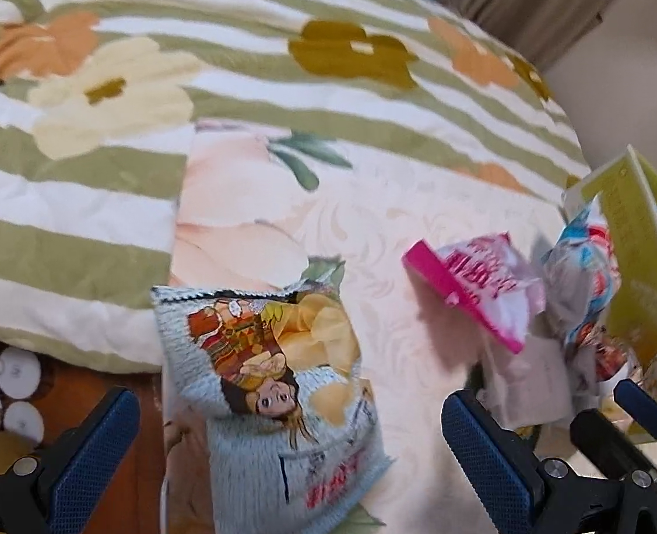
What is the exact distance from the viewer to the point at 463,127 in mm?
660

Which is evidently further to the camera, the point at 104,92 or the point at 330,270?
the point at 104,92

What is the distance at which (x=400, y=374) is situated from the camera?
0.217 meters

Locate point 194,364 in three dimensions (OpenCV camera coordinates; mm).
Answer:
(-44, 32, 111)

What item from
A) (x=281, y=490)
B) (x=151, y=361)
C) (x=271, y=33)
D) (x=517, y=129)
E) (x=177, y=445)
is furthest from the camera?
(x=517, y=129)

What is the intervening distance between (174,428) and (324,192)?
17.7 cm

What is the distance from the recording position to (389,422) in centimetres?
20.2

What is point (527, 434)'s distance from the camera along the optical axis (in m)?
0.231

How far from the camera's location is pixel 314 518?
12.1cm

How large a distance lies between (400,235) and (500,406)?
13.8cm

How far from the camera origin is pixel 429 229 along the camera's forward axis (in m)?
0.270

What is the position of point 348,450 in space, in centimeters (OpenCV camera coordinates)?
(0.9, 7.2, 12.8)

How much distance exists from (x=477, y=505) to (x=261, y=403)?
0.202 m

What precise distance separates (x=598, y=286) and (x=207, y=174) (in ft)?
0.955

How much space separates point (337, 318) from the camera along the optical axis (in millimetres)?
159

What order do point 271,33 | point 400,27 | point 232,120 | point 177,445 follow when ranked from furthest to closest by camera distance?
point 400,27, point 271,33, point 232,120, point 177,445

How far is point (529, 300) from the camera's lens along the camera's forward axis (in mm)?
222

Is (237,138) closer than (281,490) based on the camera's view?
No

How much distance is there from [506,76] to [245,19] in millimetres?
711

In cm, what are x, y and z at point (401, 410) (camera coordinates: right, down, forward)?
(4.7, 8.8, 20.8)

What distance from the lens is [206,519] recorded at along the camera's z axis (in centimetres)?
14.3

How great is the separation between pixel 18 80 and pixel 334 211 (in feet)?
1.954

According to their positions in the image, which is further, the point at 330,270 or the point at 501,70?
the point at 501,70
